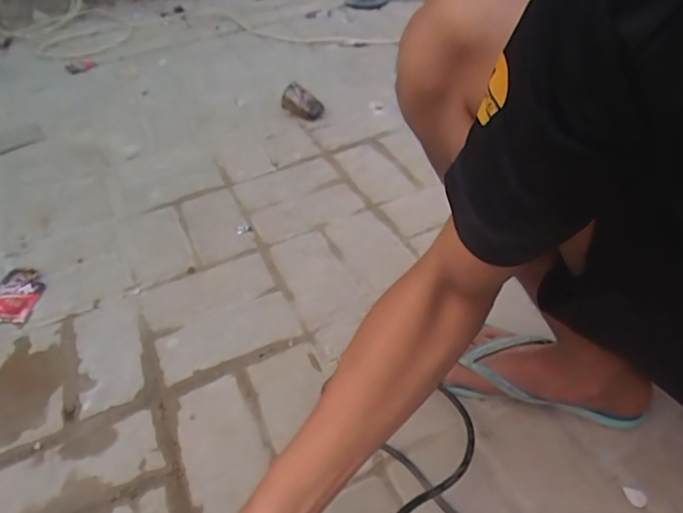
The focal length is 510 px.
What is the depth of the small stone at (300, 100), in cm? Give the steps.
Edge pixels: (284, 90), (319, 117)
Physical size: about 10.1 cm
Size in the image = sqrt((319 - 284)^2 + (117 - 90)^2) = 44 px
Distance = focal length * physical size / size in the image = 510 * 10.1 / 44 = 117.1 cm
